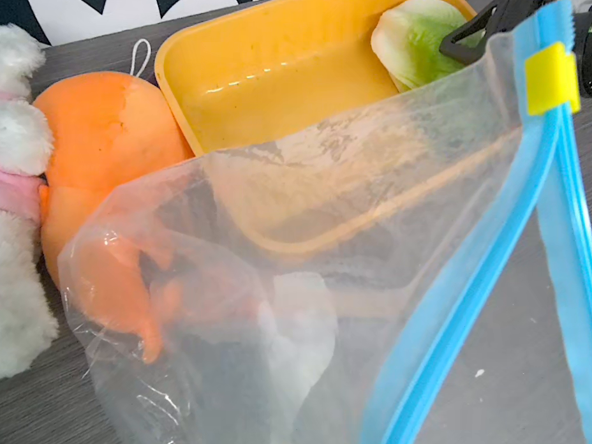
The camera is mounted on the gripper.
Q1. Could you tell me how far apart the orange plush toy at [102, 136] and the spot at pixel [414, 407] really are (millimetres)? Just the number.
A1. 333

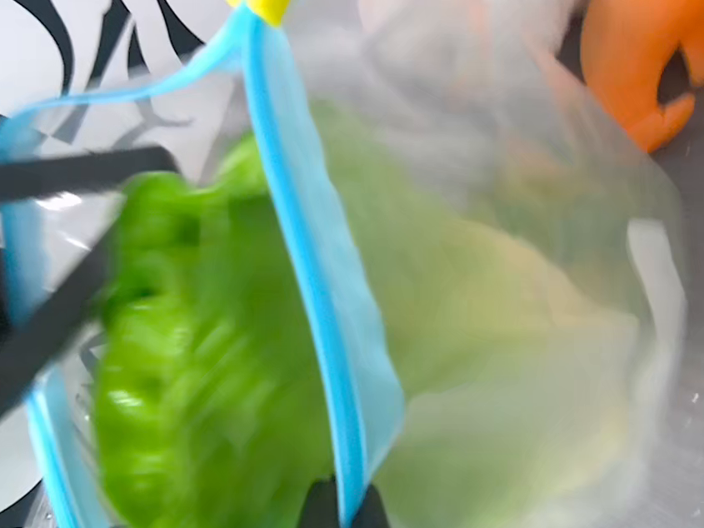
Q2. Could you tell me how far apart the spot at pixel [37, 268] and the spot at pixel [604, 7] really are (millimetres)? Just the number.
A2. 377

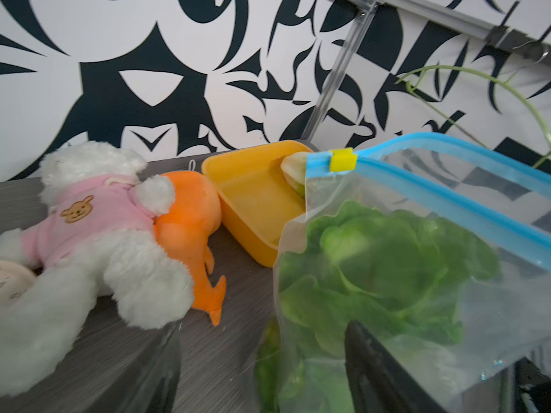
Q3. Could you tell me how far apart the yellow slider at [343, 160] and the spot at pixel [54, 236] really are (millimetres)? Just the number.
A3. 312

